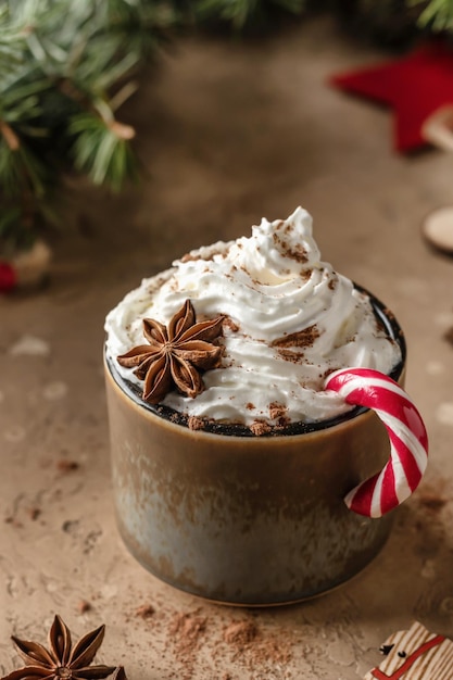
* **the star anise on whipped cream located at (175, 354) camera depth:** 39.8 centimeters
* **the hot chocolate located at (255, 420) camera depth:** 39.2 centimeters
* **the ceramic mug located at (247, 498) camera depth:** 39.9 centimeters
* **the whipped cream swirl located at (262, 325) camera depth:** 40.5 centimeters
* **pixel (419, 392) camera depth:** 51.2 centimeters
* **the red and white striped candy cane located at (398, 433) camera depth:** 38.9 centimeters
